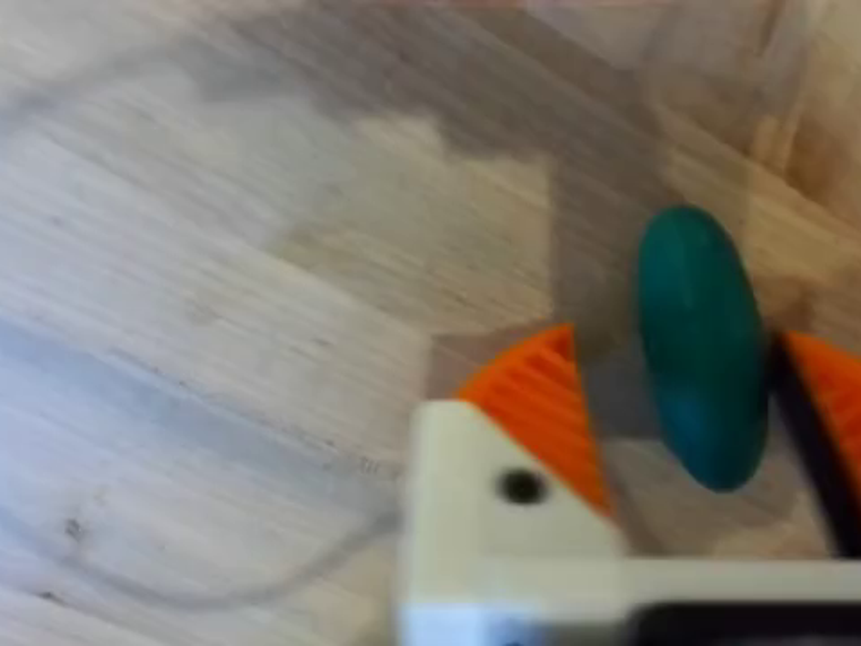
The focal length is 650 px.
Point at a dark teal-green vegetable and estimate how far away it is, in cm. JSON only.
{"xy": [700, 323], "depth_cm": 17.5}
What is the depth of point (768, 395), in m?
0.203
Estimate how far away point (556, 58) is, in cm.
17.6
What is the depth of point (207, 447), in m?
0.198
